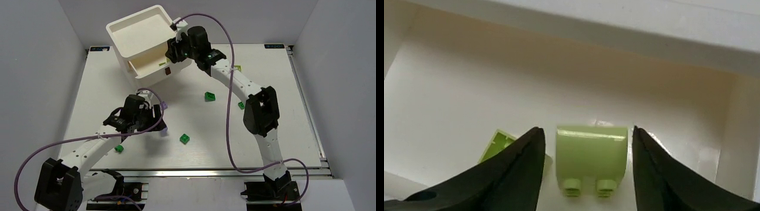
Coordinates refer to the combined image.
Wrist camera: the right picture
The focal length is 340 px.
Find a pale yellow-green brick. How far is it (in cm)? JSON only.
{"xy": [591, 156], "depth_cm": 16.0}
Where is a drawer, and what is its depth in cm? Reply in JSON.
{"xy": [430, 120], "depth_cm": 21.7}
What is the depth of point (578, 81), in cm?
21.7
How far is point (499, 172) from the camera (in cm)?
9.3
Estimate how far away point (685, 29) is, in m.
0.127
